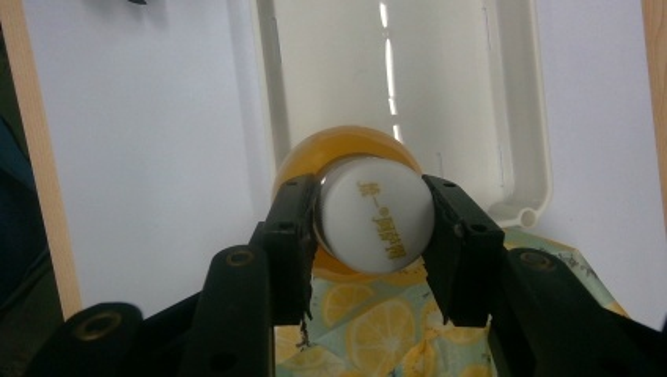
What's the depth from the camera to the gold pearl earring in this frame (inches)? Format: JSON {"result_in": null}
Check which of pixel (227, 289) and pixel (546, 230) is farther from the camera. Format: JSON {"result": "pixel (546, 230)"}
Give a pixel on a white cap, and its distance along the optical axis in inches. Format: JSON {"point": [376, 223], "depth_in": 3.5}
